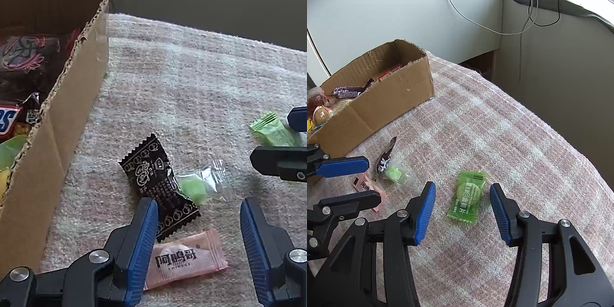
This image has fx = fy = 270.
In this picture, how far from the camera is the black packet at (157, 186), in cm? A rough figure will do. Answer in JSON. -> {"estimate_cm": 14}
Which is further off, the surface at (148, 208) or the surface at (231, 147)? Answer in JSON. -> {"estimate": "surface at (231, 147)"}
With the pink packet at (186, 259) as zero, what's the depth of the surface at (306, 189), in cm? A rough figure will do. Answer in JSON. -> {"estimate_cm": 3}
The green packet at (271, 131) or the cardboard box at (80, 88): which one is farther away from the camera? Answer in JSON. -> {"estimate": "green packet"}
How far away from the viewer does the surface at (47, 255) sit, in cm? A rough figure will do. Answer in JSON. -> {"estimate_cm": 13}
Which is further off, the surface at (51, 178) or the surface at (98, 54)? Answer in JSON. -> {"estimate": "surface at (98, 54)"}
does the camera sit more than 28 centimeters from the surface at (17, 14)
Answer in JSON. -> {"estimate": false}
